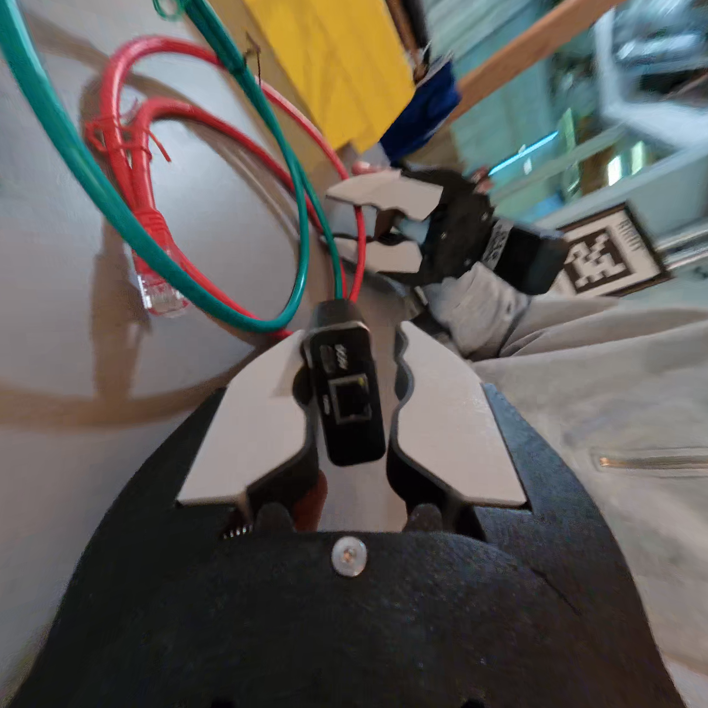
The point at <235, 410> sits 8.4 centimetres from the camera.
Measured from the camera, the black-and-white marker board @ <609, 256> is 80.7 centimetres away.
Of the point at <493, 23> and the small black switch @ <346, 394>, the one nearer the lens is the small black switch @ <346, 394>.
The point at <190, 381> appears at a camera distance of 11.4 centimetres.
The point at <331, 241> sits 22.9 centimetres from the camera.
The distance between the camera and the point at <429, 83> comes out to 150.4 centimetres.
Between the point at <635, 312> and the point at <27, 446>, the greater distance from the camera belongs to the point at <635, 312>.
